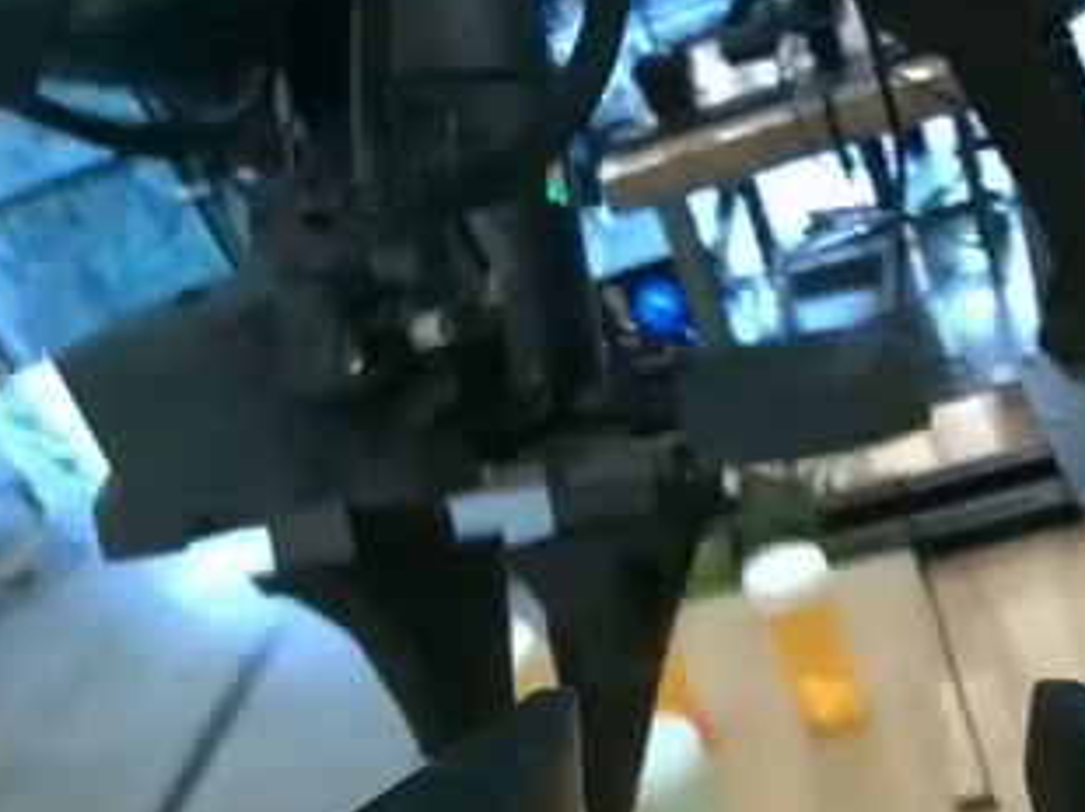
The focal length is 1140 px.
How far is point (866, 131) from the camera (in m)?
1.807
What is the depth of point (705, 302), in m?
2.009
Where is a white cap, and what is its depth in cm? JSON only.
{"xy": [673, 768], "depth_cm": 29.6}
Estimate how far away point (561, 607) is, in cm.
22.3
